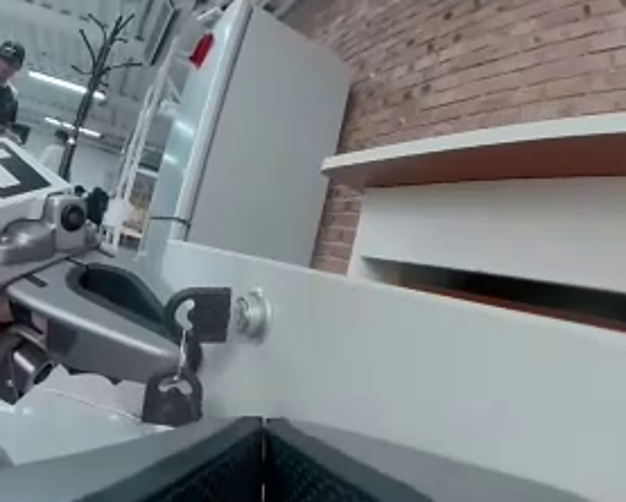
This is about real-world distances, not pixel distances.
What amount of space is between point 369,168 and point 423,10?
4.313ft

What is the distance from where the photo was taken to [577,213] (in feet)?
0.733

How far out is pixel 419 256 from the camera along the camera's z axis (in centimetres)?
32.8

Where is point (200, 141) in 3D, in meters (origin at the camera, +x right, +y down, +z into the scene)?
(-0.358, -0.355, 1.030)

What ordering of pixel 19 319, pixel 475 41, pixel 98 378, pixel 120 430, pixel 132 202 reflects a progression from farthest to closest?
pixel 132 202 → pixel 98 378 → pixel 475 41 → pixel 120 430 → pixel 19 319

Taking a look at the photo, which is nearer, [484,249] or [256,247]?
[484,249]

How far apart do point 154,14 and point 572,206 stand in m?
4.341

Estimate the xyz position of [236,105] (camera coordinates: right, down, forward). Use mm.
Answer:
(-254, -499, 1090)

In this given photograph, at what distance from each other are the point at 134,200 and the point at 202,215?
1.484 m

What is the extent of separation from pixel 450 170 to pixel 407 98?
1.072 m

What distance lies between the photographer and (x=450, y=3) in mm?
1105

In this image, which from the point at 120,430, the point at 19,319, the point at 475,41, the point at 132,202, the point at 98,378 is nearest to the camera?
the point at 19,319

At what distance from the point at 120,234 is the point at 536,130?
2.324m

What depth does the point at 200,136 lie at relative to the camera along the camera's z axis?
1.030m

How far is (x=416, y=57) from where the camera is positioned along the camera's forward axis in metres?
1.204

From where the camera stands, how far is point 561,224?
231 mm

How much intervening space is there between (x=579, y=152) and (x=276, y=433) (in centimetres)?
24.3

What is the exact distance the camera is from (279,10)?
8.206 ft

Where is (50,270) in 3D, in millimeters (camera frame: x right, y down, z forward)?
(-155, 12, 168)

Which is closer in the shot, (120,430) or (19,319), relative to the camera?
(19,319)

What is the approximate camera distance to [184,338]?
16.5cm

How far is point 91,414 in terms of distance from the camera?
0.919 meters

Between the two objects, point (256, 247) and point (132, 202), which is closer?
point (256, 247)
